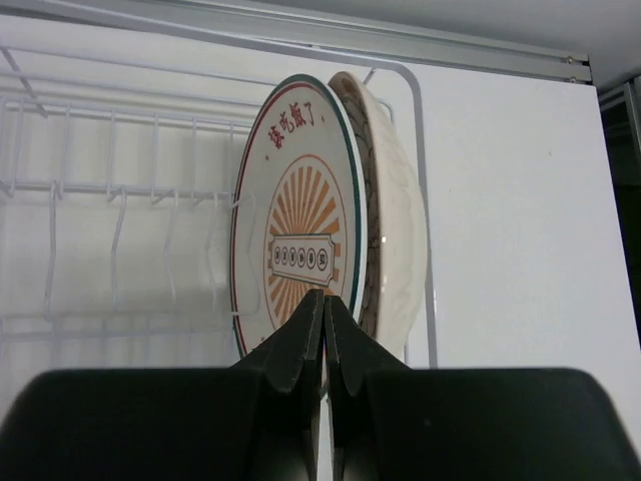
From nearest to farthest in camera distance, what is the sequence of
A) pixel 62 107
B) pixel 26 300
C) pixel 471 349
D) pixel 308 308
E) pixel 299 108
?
pixel 308 308, pixel 299 108, pixel 26 300, pixel 62 107, pixel 471 349

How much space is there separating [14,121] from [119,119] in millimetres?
73

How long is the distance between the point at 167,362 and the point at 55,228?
0.133 m

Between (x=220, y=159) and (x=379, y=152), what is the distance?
0.719 feet

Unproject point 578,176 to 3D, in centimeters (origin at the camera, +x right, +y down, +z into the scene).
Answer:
(31.5, -8.6, 49.1)

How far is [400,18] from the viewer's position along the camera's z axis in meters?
0.448

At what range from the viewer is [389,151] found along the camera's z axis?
0.170m

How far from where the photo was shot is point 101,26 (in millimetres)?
333

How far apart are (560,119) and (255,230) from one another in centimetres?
43.6

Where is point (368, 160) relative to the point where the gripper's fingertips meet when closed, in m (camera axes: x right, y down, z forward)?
(0.020, -0.058, 0.019)

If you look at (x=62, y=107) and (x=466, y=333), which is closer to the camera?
(x=62, y=107)

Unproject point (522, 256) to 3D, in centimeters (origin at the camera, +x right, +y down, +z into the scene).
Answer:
(22.0, 1.2, 44.3)

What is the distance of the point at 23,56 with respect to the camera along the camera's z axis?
30.7 centimetres

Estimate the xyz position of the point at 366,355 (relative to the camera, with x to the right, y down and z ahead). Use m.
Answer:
(0.008, 0.024, 0.087)

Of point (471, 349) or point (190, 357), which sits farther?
point (471, 349)

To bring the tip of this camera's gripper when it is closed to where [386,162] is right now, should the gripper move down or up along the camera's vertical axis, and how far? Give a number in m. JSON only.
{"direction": "up", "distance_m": 0.056}

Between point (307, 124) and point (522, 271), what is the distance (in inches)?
13.29

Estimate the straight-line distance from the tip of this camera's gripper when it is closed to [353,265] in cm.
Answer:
2.4

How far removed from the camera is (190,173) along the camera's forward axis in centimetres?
33.6

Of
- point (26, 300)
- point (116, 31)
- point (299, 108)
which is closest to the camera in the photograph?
point (299, 108)

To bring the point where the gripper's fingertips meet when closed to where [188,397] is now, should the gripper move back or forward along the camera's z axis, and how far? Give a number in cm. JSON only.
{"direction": "back", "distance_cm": 11.6}

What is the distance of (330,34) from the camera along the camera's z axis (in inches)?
16.40

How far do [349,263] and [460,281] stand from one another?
0.903 feet

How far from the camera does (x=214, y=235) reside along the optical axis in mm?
336

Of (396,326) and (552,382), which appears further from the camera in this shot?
(396,326)

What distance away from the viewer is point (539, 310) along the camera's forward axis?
44.0 cm

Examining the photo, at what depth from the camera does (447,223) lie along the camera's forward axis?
16.34 inches
